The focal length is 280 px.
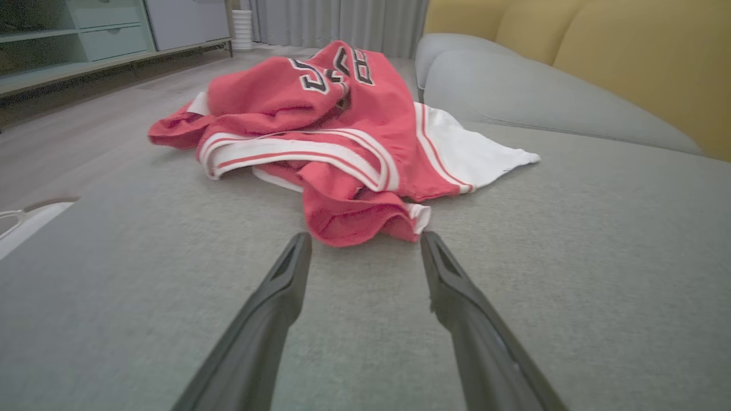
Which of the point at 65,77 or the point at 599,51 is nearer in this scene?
the point at 599,51

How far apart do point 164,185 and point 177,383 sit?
0.578 ft

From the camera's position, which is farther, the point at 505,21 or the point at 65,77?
the point at 505,21

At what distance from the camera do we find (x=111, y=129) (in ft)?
3.860

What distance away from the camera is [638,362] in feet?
0.462

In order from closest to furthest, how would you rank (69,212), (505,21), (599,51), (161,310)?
1. (161,310)
2. (69,212)
3. (599,51)
4. (505,21)

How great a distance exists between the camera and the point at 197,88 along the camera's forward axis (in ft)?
5.661

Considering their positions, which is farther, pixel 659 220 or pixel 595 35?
pixel 595 35

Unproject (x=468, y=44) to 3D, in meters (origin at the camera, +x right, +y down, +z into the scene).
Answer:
(0.593, -1.008, 1.590)

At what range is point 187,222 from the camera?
19.9 cm

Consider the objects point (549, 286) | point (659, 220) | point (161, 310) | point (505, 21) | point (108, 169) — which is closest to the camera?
point (161, 310)

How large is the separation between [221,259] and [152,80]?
2.290m

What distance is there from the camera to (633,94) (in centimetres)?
86.5

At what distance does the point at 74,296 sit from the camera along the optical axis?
148mm

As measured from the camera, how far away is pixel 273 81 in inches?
9.65

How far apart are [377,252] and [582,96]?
2.699 ft

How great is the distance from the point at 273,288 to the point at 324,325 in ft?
0.253

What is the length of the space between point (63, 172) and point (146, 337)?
1.228m

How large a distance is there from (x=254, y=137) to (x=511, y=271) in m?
0.223

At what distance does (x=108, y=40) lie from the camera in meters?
1.422

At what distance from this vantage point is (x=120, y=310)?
14.5 centimetres

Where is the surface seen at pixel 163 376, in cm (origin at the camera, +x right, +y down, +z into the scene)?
(-9.3, 7.2, 12.4)

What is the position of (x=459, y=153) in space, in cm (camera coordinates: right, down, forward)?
(9.8, -6.9, 29.2)
